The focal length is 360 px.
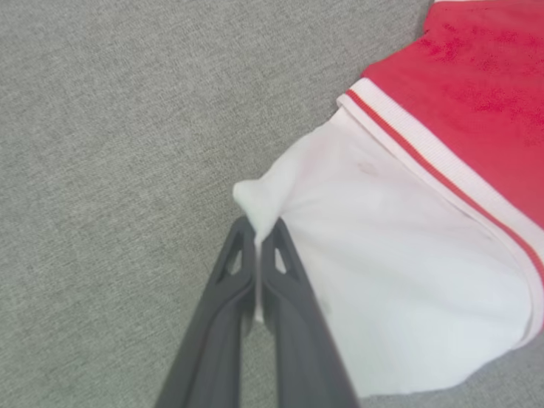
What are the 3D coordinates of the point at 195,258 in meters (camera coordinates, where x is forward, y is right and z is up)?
(0.165, -0.035, -0.025)

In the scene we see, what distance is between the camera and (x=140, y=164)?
0.17m

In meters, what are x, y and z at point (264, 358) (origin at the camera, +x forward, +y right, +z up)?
(0.158, -0.003, -0.068)

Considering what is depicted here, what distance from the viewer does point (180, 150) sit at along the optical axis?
0.574 ft

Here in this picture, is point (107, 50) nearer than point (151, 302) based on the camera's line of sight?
No

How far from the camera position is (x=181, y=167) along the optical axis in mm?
173

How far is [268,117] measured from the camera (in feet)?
0.59

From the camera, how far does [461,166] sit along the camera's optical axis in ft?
0.54

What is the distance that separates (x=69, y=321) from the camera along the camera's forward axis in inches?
6.22

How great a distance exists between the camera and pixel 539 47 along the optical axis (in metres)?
0.18

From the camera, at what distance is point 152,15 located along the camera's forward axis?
0.626 feet

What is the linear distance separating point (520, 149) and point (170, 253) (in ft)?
0.57

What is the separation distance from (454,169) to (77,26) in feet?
0.67

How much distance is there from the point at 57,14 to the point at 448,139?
214mm

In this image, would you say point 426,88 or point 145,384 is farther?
point 426,88

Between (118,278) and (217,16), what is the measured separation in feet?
0.47

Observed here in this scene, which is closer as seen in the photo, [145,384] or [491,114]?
[145,384]

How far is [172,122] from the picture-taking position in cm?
17.8

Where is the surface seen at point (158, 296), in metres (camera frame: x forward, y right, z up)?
(0.162, -0.051, -0.041)

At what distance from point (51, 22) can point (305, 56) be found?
13.8cm

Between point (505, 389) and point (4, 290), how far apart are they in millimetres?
234
